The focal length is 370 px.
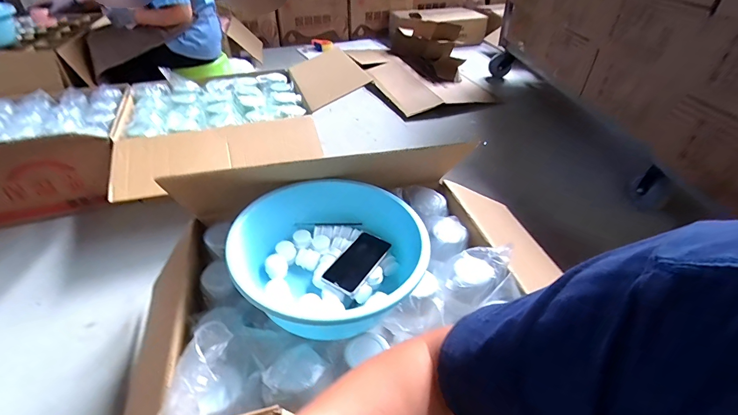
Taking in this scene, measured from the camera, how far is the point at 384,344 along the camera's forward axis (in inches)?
26.75

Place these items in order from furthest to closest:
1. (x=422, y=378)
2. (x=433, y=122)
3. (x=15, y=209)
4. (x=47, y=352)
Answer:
1. (x=433, y=122)
2. (x=15, y=209)
3. (x=47, y=352)
4. (x=422, y=378)

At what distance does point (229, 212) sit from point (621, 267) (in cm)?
82.8

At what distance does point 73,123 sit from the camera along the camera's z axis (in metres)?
1.323

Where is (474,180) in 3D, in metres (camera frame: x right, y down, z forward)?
(0.512, -0.130, 1.814)

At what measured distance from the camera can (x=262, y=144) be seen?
4.243ft

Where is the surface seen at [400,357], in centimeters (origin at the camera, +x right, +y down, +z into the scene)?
(2.7, 12.9, 32.3)

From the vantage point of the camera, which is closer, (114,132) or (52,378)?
(52,378)

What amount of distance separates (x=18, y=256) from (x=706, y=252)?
157.8cm

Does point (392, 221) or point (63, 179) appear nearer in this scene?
point (392, 221)

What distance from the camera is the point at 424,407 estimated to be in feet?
0.974

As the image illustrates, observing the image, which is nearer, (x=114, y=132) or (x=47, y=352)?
(x=47, y=352)

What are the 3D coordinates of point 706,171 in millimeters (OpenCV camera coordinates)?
(1099, -118, 1219)

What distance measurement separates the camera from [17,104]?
4.742 feet

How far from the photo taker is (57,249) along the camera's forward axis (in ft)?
3.847

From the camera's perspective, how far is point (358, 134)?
80.91 inches

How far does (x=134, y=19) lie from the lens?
1.614m

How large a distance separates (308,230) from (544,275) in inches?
26.28

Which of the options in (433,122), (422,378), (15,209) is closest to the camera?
(422,378)

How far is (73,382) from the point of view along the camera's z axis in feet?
2.787

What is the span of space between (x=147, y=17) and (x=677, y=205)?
7.370 feet

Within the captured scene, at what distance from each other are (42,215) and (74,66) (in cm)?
71.6

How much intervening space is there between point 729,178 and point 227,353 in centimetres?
151.4
